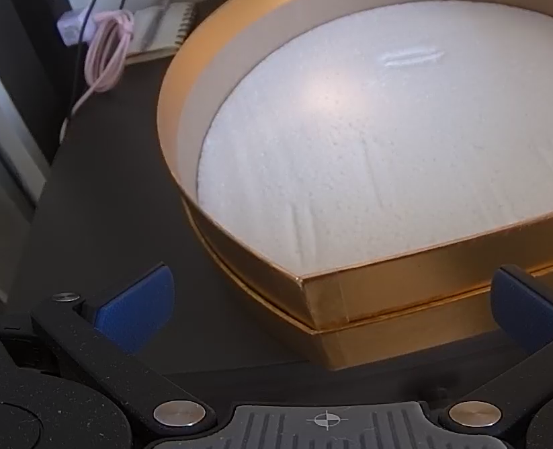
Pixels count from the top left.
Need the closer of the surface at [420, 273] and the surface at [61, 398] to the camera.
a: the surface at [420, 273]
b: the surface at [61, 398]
b
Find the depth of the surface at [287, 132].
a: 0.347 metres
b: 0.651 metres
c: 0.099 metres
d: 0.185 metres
a
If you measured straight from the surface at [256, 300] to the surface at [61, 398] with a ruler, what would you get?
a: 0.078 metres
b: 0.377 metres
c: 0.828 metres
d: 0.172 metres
d
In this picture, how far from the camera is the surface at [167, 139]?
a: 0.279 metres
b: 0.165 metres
a
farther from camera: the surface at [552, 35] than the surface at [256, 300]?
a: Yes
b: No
a
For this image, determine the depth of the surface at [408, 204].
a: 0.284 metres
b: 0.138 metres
a
